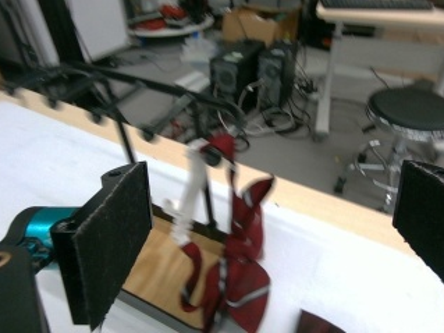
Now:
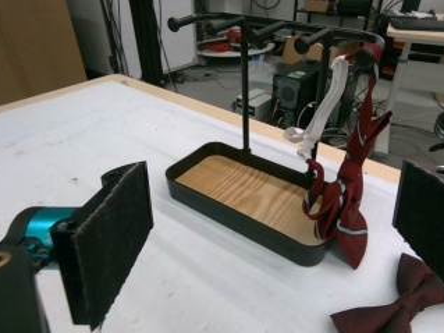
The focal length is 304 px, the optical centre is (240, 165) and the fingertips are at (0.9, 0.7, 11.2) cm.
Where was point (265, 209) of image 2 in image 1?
[162, 273]
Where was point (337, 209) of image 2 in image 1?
[217, 295]
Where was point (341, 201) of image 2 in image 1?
[222, 286]
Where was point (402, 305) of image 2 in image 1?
out of view
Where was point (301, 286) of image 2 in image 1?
out of view
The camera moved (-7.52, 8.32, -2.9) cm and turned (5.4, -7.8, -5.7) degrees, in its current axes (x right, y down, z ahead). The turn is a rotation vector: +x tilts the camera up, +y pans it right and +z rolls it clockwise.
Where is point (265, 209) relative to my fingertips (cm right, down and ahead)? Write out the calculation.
In image 1: (162, 273)
Lens distortion: small
Without the rotation = (162, 273) rotated by (-5.4, 7.8, 5.7) degrees = (191, 296)
Shift in y = 296 − 209 = 87 px
Pixels from centre = 296 − 165 = 131 px
Depth = (focal length × move down − pixels from centre × move ahead) ÷ shift = (304 × 8.32 − 131 × (-2.9)) ÷ 87 = (2529.28 − (-379.9)) ÷ 87 = 2909.18 ÷ 87 = 33.4 cm
Right of the camera = (x − centre x) × depth ÷ focal length = (265 − 240) × 33.4 ÷ 304 = 2.7 cm
Down from the camera = (y − centre y) × depth ÷ focal length = (209 − 165) × 33.4 ÷ 304 = 4.8 cm
From the fingertips = (right, down, depth) − fingertips = (2.7, 4.8, 33.4) − (0.9, 0.7, 11.2) = (1.8, 4.1, 22.2) cm
Would closing now pinch that exact spot? no
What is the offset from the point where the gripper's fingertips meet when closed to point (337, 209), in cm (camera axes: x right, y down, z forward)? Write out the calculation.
In image 1: (217, 295)
Lens distortion: small
Without the rotation = (217, 295) rotated by (-5.4, 7.8, 5.7) degrees = (243, 329)
Shift in y = 329 − 209 = 120 px
Pixels from centre = 329 − 165 = 164 px
Depth = (focal length × move down − pixels from centre × move ahead) ÷ shift = (304 × 8.32 − 164 × (-2.9)) ÷ 120 = (2529.28 − (-475.6)) ÷ 120 = 3004.88 ÷ 120 = 25.0 cm
Right of the camera = (x − centre x) × depth ÷ focal length = (337 − 240) × 25.0 ÷ 304 = 8.0 cm
Down from the camera = (y − centre y) × depth ÷ focal length = (209 − 165) × 25.0 ÷ 304 = 3.6 cm
From the fingertips = (right, down, depth) − fingertips = (8.0, 3.6, 25.0) − (0.9, 0.7, 11.2) = (7.1, 2.9, 13.8) cm
Would closing now pinch that exact spot? no
